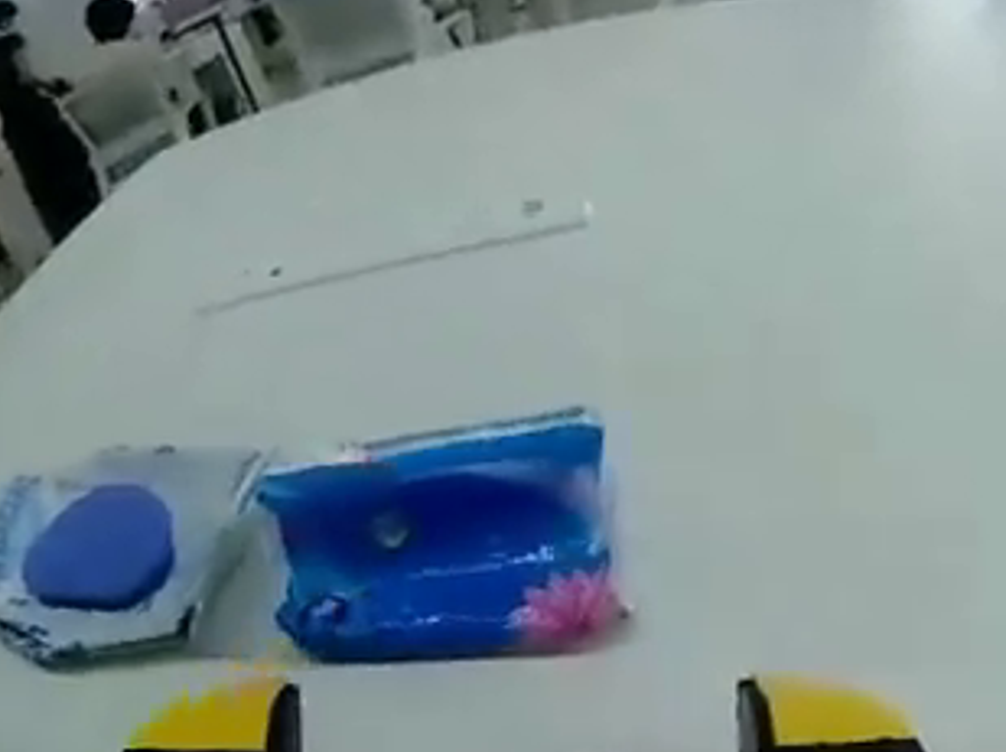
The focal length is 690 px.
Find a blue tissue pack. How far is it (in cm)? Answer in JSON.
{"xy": [441, 542], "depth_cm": 23.9}
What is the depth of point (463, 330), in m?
0.37
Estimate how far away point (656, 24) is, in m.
0.77
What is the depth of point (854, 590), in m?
0.20
